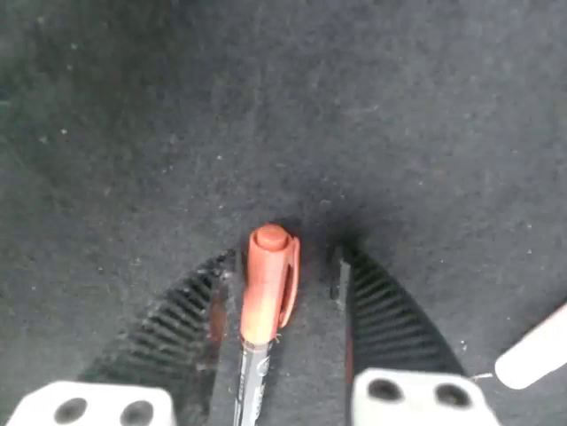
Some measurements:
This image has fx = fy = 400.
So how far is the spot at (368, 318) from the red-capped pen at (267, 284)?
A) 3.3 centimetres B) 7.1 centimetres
A
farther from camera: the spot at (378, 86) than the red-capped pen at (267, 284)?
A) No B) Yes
A
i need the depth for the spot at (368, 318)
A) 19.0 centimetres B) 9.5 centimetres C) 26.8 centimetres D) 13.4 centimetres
B
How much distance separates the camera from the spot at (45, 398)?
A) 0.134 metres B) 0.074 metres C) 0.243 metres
B
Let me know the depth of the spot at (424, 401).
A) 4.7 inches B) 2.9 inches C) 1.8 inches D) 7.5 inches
B
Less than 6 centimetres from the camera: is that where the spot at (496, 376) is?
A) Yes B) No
B
